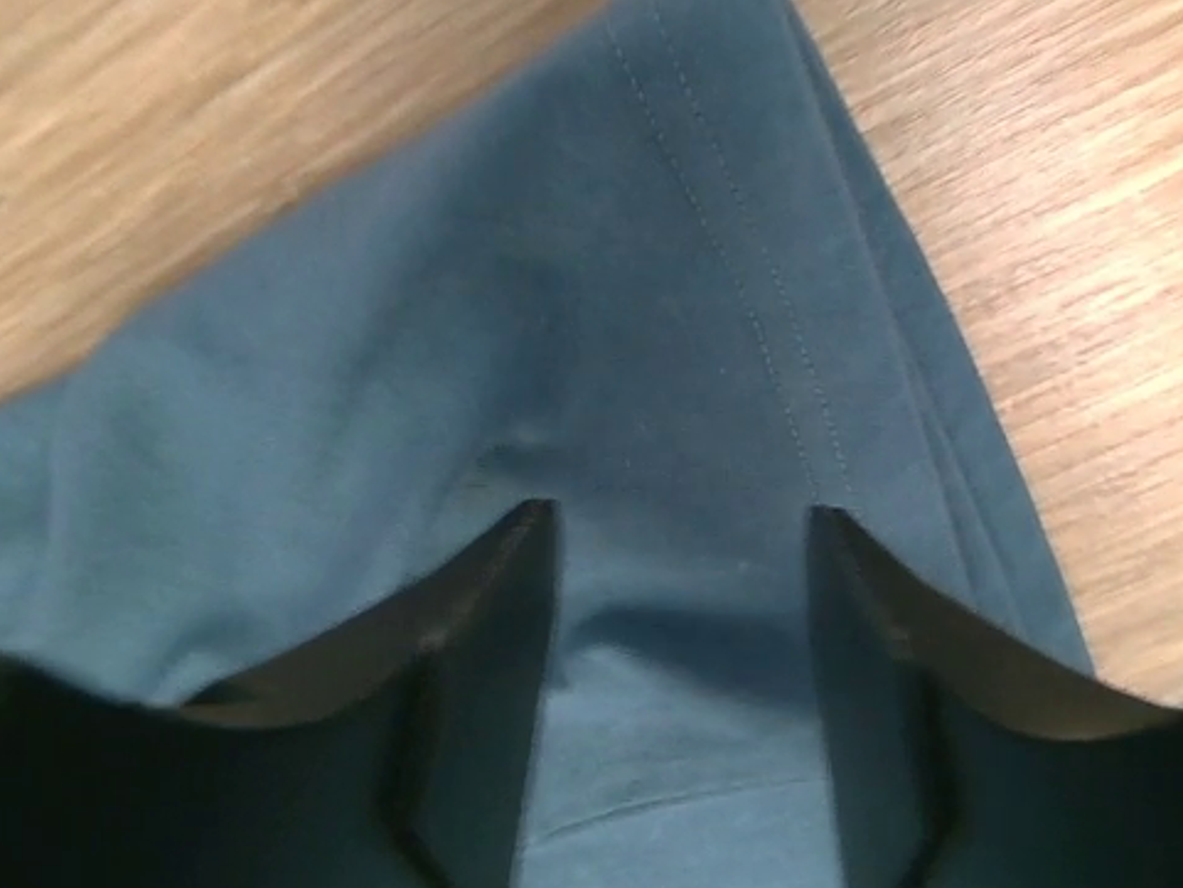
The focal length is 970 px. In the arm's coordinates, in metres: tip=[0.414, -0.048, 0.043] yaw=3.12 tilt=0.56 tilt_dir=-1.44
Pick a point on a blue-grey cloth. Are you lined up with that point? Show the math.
Blue-grey cloth: pixel (633, 296)
Spot straight below the gripper: (689, 478)
Error right in the picture: about -0.009 m
Error up in the picture: about 0.033 m
Picture right, in the arm's axes = (cos(yaw), sin(yaw)) = (cos(3.12), sin(3.12)) = (-1.000, 0.022)
Picture up, in the arm's axes = (-sin(yaw), cos(yaw)) = (-0.022, -1.000)
Move = error right * picture right + error up * picture up = -0.009 * (-1.000, 0.022) + 0.033 * (-0.022, -1.000) = (0.008, -0.033) m
Goal = tip + move = (0.414, -0.048) + (0.008, -0.033) = (0.422, -0.081) m
Length of the move = sqrt(0.008^2 + (-0.033)^2) = 0.034 m
Lined up (within 0.02 m)? 0.034 >= 0.02, so no
